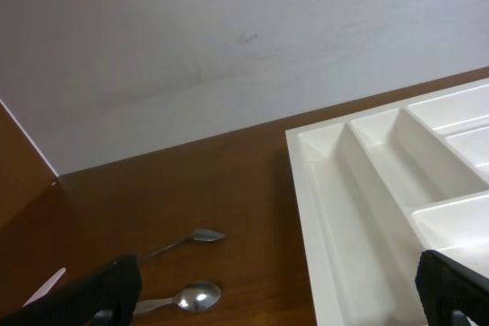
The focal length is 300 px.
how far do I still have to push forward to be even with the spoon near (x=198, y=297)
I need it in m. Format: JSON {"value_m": 0.125}
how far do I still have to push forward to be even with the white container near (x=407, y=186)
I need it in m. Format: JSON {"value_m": 0.239}
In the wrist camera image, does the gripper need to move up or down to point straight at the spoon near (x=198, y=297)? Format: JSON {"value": "down"}
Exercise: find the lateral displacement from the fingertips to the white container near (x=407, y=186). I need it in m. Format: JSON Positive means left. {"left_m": -0.155}
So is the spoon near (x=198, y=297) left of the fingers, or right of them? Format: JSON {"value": "left"}
